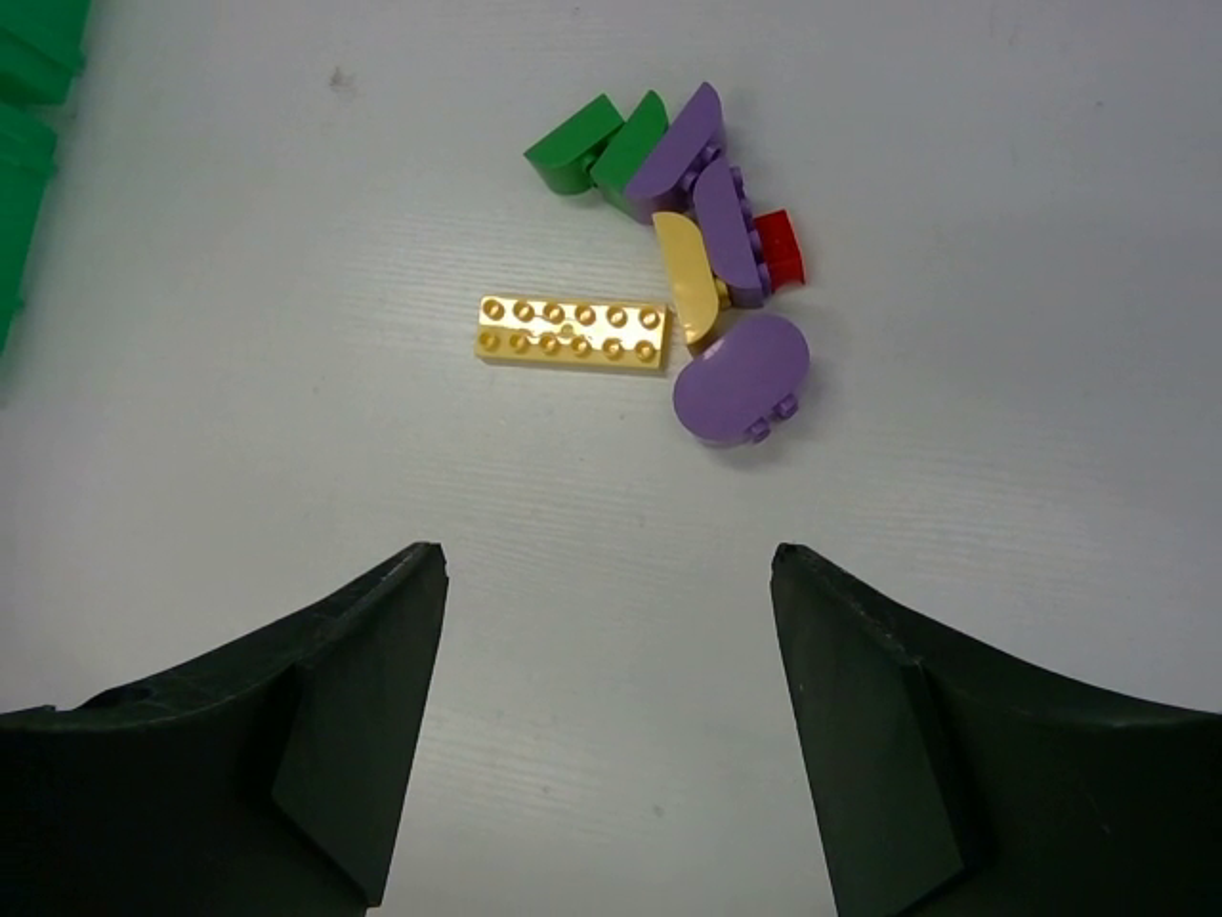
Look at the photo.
Were this image turned on its side clockwise, would the long yellow lego at <575, 325> be shown below or above the small red lego at <778, 247>? Answer in JSON. Answer: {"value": "above"}
Would shifting the small red lego at <778, 247> a little to the left in the picture bring it closer to the long yellow lego at <575, 325> there? Answer in JSON. Answer: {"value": "yes"}
